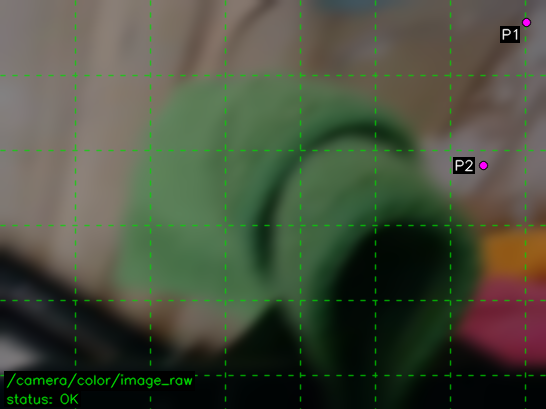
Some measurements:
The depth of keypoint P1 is 18 centimeters.
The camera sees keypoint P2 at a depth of 21 centimeters.
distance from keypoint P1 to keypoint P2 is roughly 7 centimeters
